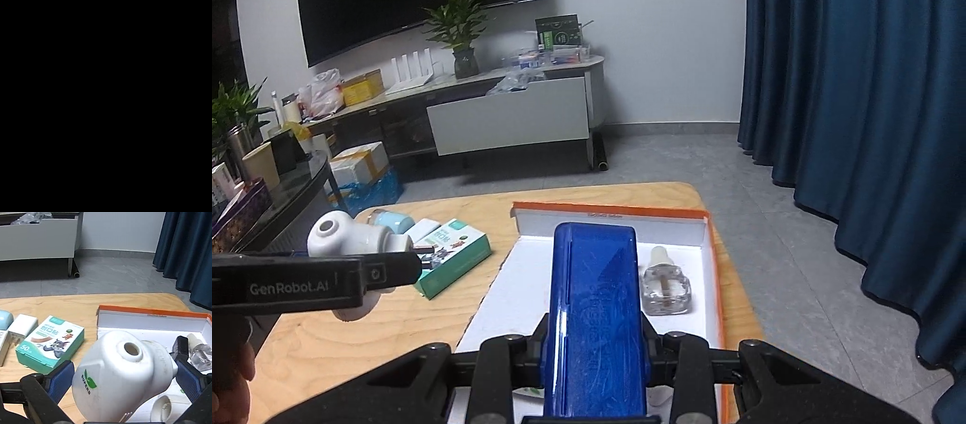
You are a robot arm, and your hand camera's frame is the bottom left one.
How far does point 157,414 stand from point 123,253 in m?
1.689

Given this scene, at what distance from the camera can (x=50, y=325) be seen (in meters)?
0.331

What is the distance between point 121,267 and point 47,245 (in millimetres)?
700

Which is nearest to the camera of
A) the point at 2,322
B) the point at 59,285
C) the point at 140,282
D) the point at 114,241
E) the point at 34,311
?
the point at 2,322

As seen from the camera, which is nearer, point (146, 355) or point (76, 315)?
point (146, 355)

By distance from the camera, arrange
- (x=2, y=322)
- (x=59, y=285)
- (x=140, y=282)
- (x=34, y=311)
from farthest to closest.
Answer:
(x=140, y=282) > (x=59, y=285) > (x=34, y=311) > (x=2, y=322)

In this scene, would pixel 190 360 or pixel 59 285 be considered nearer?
pixel 190 360

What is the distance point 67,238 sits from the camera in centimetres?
110.0

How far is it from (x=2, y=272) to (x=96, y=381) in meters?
1.470

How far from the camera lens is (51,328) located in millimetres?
327

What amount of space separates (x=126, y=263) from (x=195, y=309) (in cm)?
72.2

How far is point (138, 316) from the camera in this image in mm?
375

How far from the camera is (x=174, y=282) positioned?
60.70 inches

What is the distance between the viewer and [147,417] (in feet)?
0.812

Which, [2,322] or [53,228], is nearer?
[2,322]

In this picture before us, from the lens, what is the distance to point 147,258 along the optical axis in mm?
1856

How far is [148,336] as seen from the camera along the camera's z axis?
14.80 inches

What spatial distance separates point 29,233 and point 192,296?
1.077 m

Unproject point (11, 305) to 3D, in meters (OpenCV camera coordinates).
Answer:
(-0.201, -0.027, 0.415)

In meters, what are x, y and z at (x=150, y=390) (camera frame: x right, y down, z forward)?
(0.025, 0.041, 0.113)

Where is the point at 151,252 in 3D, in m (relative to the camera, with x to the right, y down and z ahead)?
(0.414, -0.607, 1.841)

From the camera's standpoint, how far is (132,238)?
1711mm

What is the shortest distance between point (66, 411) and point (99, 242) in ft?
5.276
